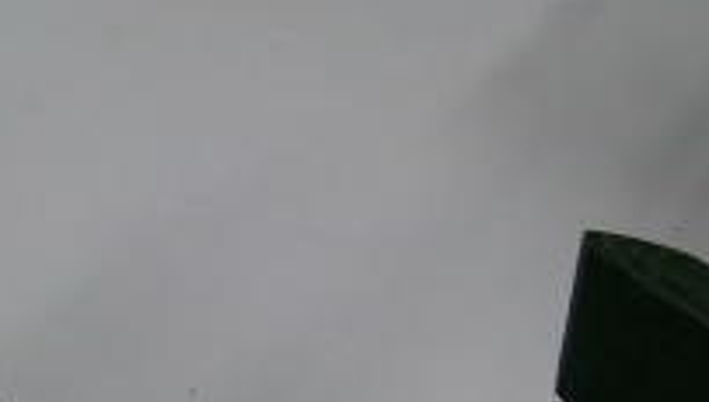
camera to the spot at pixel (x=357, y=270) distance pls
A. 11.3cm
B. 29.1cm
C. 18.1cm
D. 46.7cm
B.
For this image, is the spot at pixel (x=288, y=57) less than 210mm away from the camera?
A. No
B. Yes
A.
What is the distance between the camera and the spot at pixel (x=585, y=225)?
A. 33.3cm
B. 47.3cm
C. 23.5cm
A.
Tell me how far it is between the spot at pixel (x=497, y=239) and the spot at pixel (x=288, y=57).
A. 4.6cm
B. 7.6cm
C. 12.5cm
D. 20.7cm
C.
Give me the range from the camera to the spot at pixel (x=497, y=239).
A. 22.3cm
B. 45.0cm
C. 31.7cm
C.
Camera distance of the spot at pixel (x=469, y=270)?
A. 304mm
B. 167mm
A.
